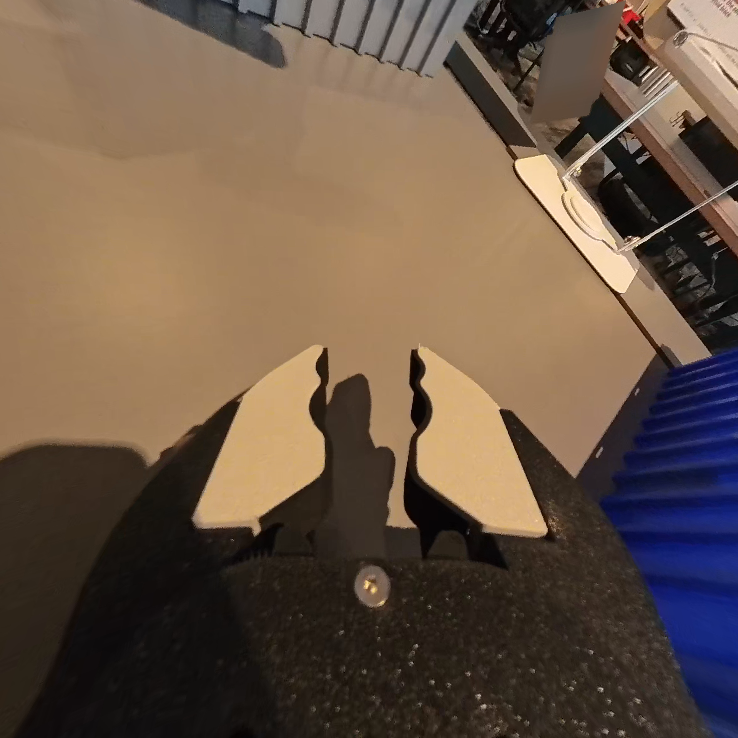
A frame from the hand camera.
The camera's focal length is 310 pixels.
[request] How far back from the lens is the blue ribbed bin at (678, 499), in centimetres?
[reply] 18.8 centimetres.
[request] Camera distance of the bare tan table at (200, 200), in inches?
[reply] 7.0 inches.
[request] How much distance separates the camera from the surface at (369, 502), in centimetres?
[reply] Estimated at 15.4 centimetres.
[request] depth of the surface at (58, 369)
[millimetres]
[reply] About 120 millimetres from the camera.
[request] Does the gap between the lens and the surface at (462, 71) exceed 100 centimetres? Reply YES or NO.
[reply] NO
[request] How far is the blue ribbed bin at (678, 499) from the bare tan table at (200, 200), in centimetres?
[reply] The distance is about 33.7 centimetres.
